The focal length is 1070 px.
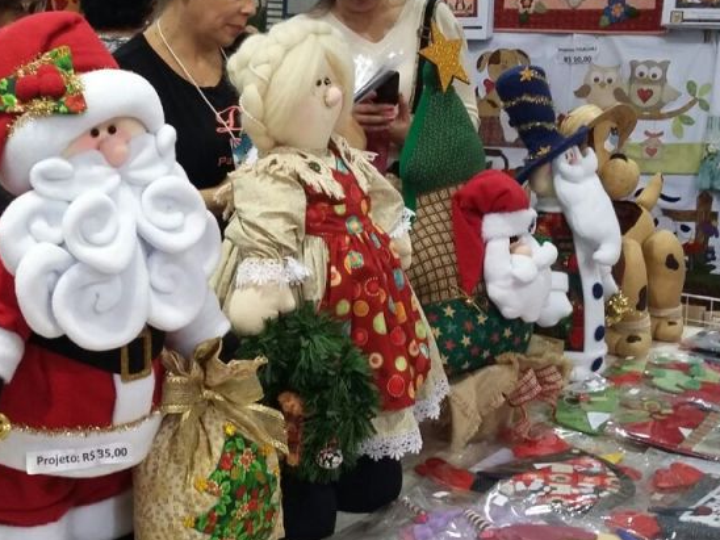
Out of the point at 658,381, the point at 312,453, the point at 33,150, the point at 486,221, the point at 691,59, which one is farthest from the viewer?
the point at 691,59

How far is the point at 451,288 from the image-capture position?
1.71m

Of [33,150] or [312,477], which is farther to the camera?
[312,477]

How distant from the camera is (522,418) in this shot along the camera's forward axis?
1801 millimetres

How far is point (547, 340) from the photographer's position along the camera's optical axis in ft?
6.34

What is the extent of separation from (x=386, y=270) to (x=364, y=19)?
95cm

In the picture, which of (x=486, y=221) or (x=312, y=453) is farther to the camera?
(x=486, y=221)

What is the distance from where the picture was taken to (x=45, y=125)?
1.03 meters

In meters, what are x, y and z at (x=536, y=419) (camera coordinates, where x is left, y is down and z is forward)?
(-0.30, 0.26, 1.90)

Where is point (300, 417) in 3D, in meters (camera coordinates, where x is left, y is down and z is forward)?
(0.08, 0.19, 1.38)

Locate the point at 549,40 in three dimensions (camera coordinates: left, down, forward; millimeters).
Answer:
(-632, -771, 3684)

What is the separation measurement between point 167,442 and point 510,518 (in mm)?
556

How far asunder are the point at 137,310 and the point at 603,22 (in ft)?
9.28

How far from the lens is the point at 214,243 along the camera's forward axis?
1.15 m

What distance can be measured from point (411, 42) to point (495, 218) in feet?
2.24

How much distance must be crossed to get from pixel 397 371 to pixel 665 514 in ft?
1.40

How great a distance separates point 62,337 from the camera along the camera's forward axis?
3.45 ft

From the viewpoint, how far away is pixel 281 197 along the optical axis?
1390mm

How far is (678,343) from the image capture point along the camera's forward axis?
229cm

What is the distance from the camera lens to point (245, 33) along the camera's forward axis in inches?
82.9

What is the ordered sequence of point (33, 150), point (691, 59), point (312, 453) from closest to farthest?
point (33, 150), point (312, 453), point (691, 59)

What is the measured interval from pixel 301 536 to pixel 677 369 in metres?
0.96
